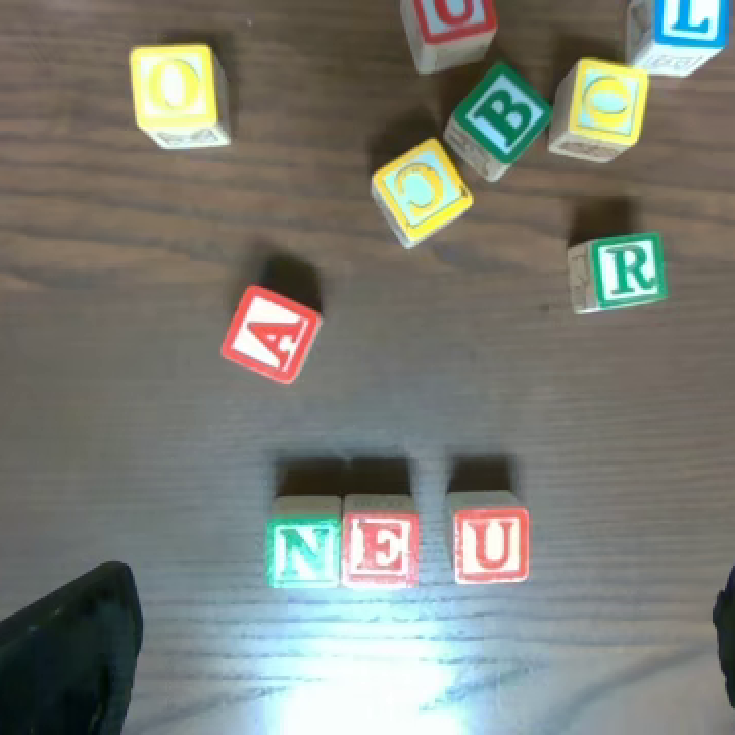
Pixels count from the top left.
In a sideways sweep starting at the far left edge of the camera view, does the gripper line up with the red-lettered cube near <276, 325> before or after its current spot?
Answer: before
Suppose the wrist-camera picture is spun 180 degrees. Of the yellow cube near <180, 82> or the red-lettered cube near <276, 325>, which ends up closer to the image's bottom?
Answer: the yellow cube
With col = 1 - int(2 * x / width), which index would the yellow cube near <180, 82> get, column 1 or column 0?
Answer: column 1
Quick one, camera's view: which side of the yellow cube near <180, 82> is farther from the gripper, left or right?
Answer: left
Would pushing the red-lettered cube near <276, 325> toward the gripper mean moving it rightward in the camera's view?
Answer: yes
